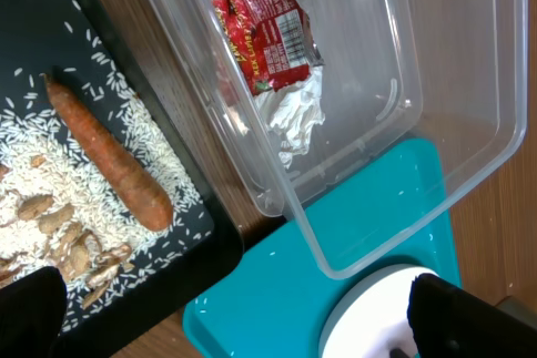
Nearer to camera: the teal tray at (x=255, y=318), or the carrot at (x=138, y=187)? The carrot
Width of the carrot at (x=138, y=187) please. About 2.1 cm
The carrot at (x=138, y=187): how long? About 12.5 cm
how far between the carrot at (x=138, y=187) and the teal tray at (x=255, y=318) About 20.6 cm
